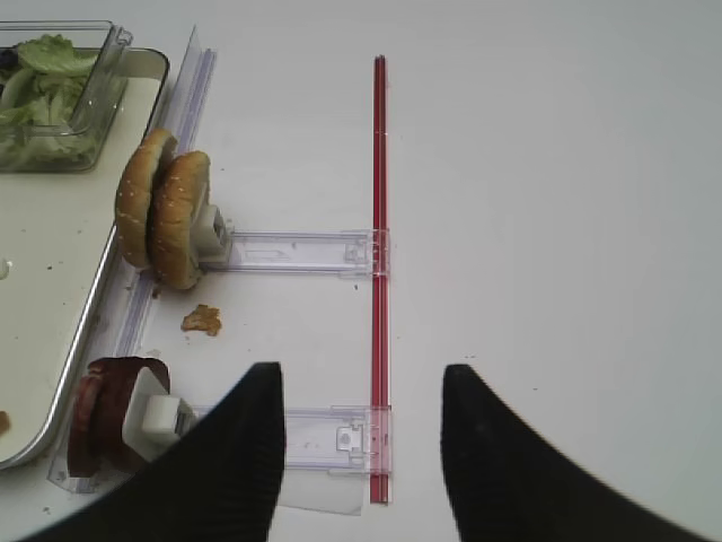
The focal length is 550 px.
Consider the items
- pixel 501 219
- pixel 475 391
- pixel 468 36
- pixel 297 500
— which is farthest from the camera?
pixel 468 36

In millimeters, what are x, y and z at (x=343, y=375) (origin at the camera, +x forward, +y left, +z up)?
(348, 13, -77)

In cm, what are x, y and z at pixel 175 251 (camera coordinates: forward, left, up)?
(33.1, 11.3, 0.2)

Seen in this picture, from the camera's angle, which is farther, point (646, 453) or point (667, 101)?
point (667, 101)

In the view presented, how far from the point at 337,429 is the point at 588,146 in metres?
0.313

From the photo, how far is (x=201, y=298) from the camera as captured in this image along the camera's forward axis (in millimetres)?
379

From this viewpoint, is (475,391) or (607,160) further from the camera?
(607,160)

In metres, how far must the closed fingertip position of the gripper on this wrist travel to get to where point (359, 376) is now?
0.233

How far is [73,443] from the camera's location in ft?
0.888

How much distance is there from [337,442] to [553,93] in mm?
364

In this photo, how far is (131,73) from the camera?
0.503 m

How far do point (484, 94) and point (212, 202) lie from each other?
0.855 ft

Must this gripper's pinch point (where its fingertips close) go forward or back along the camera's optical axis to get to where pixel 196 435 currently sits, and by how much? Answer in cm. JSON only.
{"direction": "back", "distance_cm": 3.2}

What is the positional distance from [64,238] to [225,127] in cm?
15.6

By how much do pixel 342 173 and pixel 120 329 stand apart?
7.88 inches

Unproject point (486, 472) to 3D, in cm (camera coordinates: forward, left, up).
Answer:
(8.2, -1.8, -3.2)

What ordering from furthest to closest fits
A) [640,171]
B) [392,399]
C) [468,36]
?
[468,36] → [640,171] → [392,399]

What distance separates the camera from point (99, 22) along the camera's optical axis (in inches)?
19.63

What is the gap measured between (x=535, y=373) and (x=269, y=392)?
0.283 m

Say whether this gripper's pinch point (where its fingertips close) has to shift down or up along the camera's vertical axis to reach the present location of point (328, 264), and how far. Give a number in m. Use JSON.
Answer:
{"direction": "up", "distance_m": 0.025}

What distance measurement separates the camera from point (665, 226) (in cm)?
41.7

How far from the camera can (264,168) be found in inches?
17.62

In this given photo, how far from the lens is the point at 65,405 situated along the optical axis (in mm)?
330

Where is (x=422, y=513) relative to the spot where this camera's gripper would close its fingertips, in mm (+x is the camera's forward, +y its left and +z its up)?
(185, -32, -109)

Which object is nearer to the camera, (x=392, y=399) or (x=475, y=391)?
(x=475, y=391)

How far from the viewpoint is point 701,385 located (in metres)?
0.346

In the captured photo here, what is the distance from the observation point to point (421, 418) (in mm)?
334
